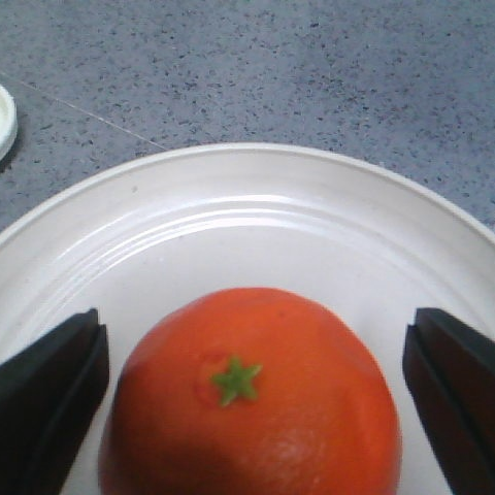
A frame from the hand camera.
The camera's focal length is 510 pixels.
lateral correction for the wide off-white plate located at 166,229 ... left
the glossy red-orange orange located at 308,427 left or right of hand ... right
fingers to the wide off-white plate located at 166,229 forward along the gripper's axis (inches) ... 3
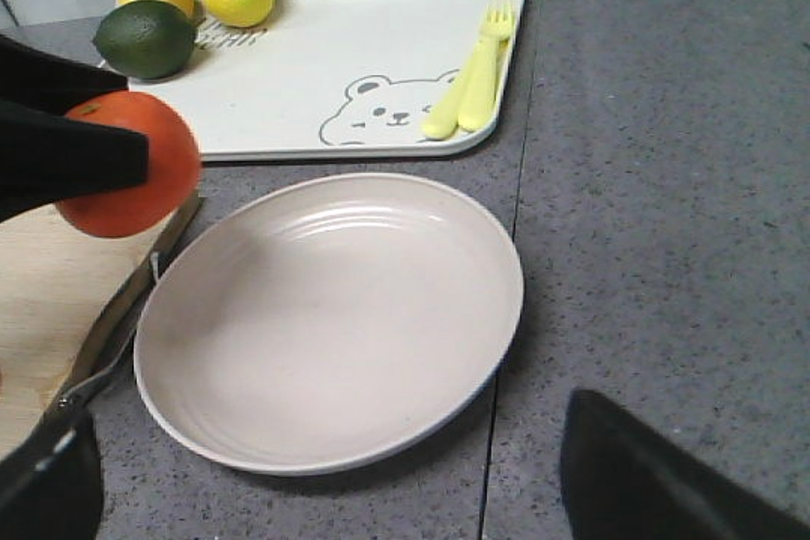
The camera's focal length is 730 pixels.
lateral correction for the glossy red-orange orange located at 120,212 ... left
fingers to the wide off-white plate located at 340,315 forward along the gripper's axis (inches) ... 10
